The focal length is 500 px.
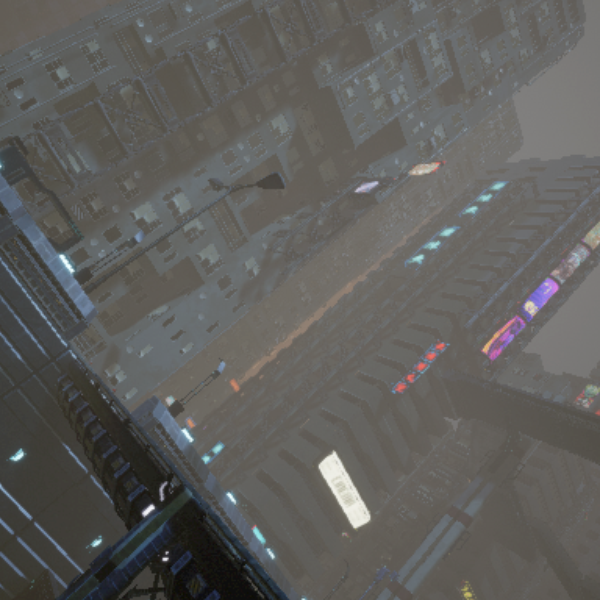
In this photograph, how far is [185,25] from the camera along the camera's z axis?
123 ft

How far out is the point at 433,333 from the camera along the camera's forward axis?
5899cm

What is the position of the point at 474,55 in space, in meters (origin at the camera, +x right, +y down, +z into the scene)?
(18.40, -26.56, 55.70)

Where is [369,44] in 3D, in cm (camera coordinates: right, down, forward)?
(602, -2315, 4518)

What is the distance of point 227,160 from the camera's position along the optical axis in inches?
1643

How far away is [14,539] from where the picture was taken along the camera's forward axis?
2276cm

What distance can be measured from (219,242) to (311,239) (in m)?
9.69

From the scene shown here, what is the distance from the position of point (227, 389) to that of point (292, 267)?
1415 inches

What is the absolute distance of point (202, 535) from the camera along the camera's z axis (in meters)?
11.6

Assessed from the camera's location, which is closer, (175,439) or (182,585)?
(182,585)

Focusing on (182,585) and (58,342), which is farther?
(58,342)

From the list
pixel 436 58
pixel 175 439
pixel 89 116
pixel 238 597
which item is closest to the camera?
pixel 238 597

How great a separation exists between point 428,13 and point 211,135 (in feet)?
83.0

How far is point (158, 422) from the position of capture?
26.8 m

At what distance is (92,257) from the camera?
36.1 m

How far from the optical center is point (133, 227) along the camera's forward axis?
37.6 meters

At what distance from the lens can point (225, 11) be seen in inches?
1544

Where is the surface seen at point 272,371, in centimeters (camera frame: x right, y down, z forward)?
(-358, 822, 5931)

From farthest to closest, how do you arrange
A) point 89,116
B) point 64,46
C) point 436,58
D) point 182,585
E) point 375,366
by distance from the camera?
point 375,366 → point 436,58 → point 89,116 → point 64,46 → point 182,585

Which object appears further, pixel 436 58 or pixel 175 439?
pixel 436 58

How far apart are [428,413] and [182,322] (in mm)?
31776

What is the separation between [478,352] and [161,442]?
45390mm

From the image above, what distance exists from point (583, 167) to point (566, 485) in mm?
44166
